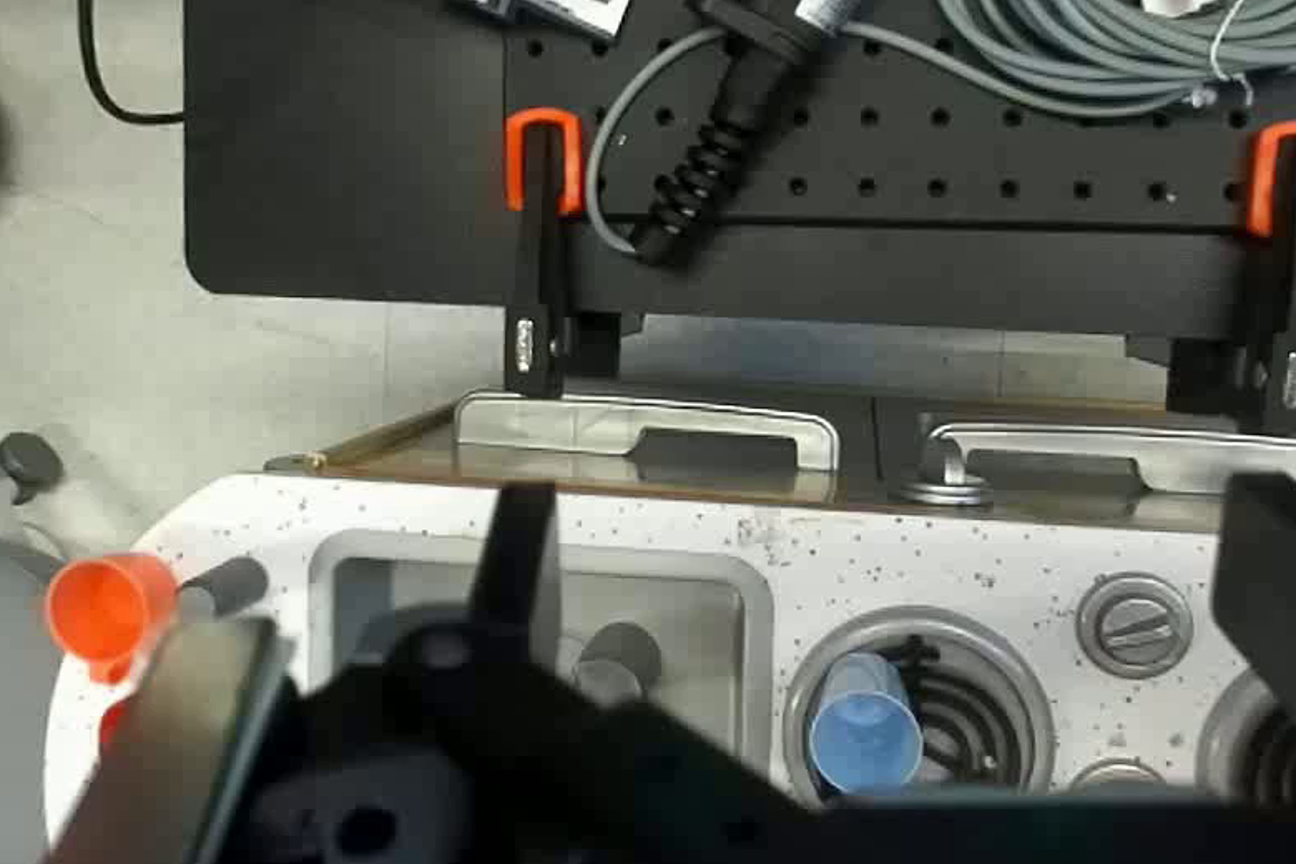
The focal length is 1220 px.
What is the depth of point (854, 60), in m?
0.46
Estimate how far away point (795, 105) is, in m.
0.46
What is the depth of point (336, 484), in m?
0.66
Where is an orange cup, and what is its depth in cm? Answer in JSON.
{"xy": [115, 594], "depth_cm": 63.7}
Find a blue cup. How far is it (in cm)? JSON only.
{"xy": [861, 735], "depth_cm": 55.4}
